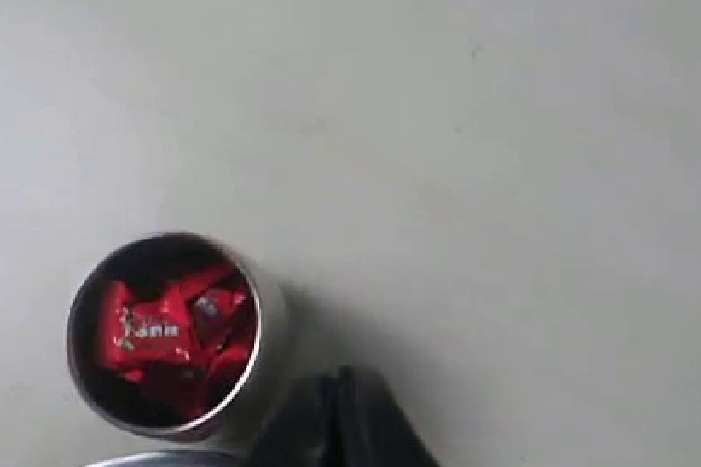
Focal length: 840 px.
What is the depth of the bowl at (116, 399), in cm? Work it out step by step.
True size ~ 6.7 cm
Edges: (140, 433), (210, 239)
Apparent size = sqrt((210 - 140)**2 + (433 - 239)**2) = 206 px
Distance = focal length * true size / apparent size = 840 * 6.7 / 206 = 27.3 cm
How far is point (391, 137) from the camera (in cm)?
36.5
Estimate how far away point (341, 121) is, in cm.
36.9
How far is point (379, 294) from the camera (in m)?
0.350
